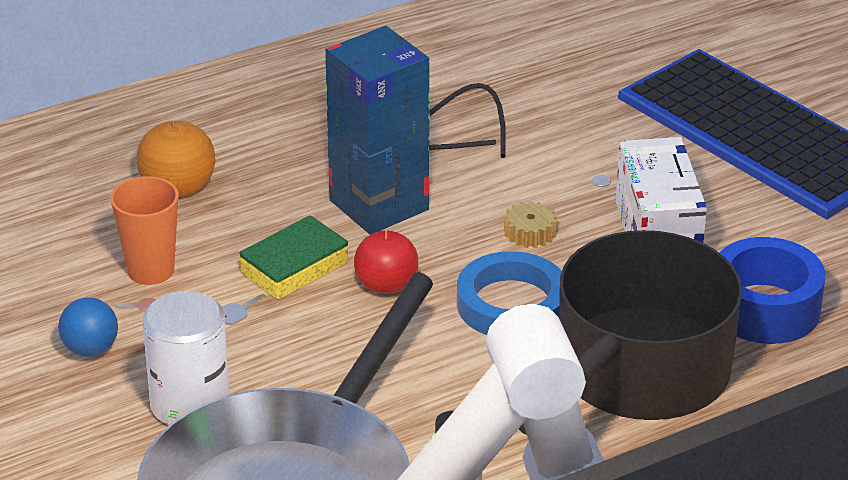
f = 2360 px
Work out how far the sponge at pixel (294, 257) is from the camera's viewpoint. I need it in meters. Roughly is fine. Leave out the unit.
2.3
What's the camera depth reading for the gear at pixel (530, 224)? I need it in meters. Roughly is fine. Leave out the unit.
2.4
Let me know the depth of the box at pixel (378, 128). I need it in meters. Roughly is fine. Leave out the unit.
2.4
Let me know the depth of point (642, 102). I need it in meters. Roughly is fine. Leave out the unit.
2.6
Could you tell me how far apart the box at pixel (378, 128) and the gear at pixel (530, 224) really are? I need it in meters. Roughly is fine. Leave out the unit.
0.2
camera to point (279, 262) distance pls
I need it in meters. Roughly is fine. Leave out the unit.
2.3
